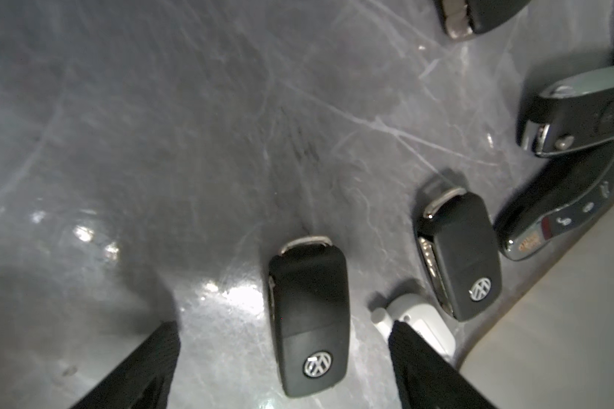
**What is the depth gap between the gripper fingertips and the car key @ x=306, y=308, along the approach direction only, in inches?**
0.3 inches

